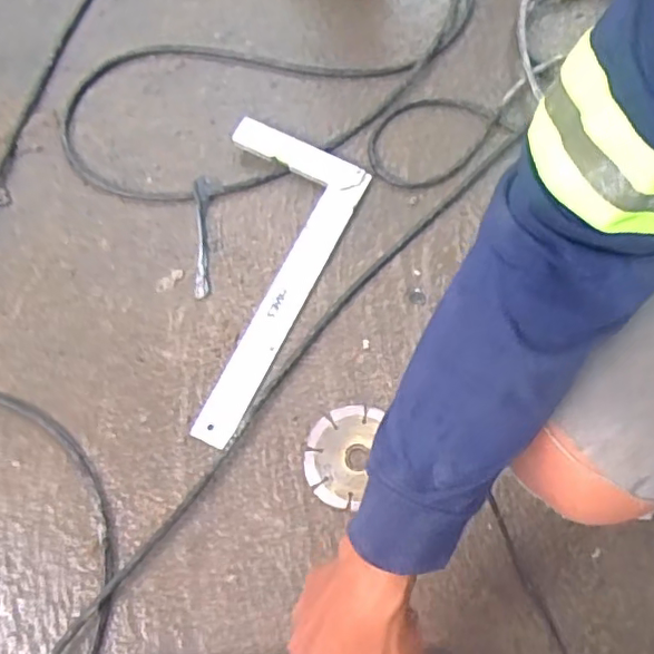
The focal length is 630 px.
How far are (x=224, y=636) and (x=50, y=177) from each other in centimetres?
56.2

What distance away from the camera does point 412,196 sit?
73.5 cm

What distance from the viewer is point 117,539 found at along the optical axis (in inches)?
24.57

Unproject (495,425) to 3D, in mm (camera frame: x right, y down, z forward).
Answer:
(93, 54, 340)

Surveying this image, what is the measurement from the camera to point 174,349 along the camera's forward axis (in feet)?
2.272

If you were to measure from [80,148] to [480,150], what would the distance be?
0.490m

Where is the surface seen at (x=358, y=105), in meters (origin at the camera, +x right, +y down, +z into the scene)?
(0.040, -0.271, 0.792)

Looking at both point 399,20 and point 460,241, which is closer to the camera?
point 460,241

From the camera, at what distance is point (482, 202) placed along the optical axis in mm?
727

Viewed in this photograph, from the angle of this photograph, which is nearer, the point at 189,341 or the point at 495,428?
the point at 495,428

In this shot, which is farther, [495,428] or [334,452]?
[334,452]

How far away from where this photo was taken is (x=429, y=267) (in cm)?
70.3

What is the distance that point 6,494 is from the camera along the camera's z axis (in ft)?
2.142

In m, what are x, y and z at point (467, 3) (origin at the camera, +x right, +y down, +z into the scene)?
(0.182, -0.413, 0.826)

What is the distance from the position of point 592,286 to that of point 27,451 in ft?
1.926

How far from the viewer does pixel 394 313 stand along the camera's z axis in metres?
0.687

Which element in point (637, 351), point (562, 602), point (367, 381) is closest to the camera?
point (637, 351)

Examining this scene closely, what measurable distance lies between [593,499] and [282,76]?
25.52 inches

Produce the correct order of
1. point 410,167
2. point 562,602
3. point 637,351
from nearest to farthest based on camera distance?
point 637,351, point 562,602, point 410,167

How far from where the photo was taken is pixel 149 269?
28.84 inches

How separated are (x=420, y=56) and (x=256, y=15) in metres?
0.223

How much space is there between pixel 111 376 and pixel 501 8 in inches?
26.05

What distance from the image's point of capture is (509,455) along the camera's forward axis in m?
0.351
